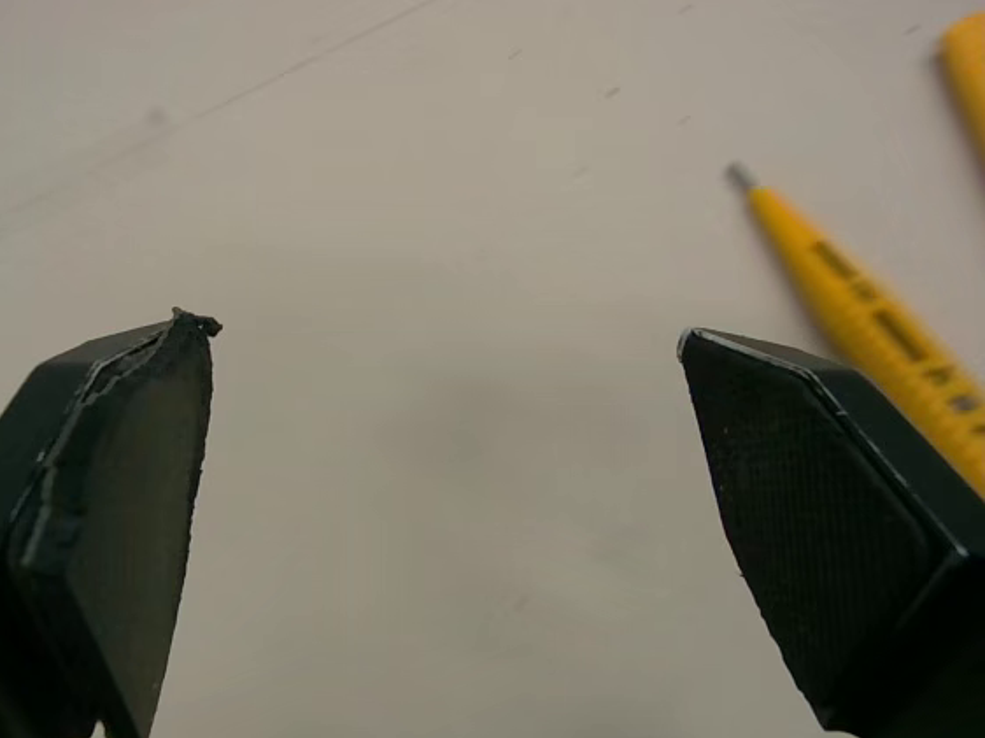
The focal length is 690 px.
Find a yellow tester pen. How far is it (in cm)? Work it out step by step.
Location: (873, 330)
Edges: (838, 350), (892, 297)
Size in pixels = √((892 − 838)² + (350 − 297)²) = 76 px
Actual size ≈ 1.9 cm
Depth = focal length × actual size / size in pixels = 690 × 1.9 / 76 = 17.2 cm
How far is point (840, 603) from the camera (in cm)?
6.6
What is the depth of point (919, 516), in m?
0.058
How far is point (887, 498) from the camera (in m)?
0.061
